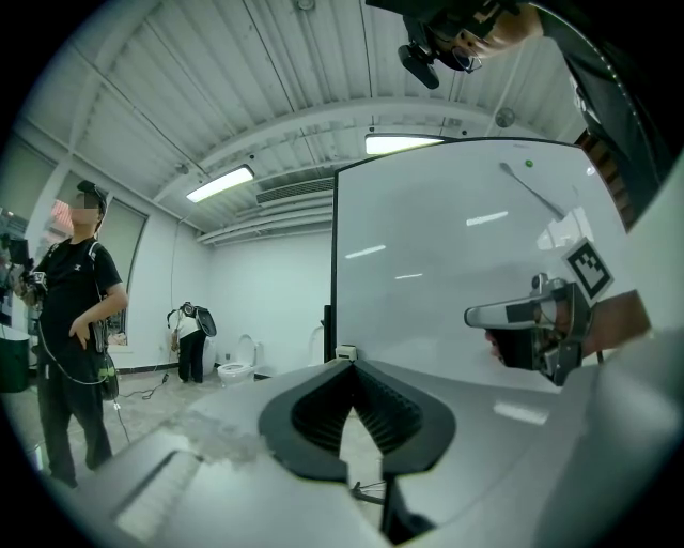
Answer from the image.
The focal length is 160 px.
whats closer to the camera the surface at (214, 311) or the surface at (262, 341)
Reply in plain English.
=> The surface at (262, 341), it seems.
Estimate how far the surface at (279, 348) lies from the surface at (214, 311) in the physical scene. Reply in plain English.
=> Close to 1.7 m.
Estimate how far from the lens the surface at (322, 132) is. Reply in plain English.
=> 1.3 m, roughly.
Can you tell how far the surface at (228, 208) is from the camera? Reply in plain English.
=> That's 2.4 m.
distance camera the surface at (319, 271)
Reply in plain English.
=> It's 2.3 m away.
